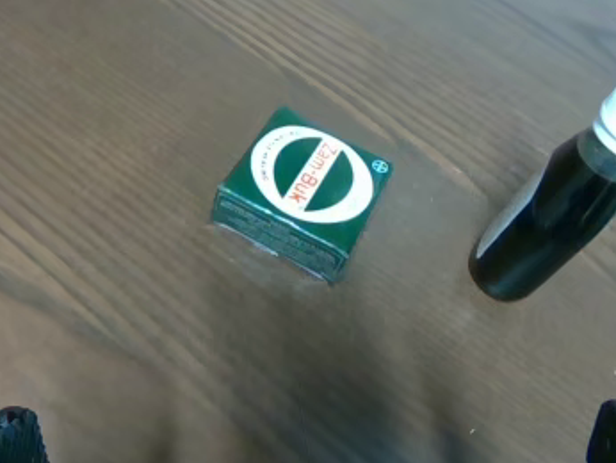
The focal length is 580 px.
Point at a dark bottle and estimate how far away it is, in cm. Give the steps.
Position in the image: (567, 203)
Edge pixels: (550, 159), (611, 216)
Size in the image = sqrt((611 - 550)**2 + (216 - 159)**2) = 83 px
Real size ~ 3.3 cm
Depth = focal length * real size / size in the image = 580 * 3.3 / 83 = 23.1 cm
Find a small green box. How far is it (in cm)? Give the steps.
Position in the image: (301, 189)
Edge pixels: (241, 160), (364, 224)
Size in the image = sqrt((364 - 241)**2 + (224 - 160)**2) = 139 px
Real size ~ 6.0 cm
Depth = focal length * real size / size in the image = 580 * 6.0 / 139 = 25.0 cm
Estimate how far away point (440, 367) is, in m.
0.246
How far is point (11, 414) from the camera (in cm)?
8.8
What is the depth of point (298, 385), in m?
0.225
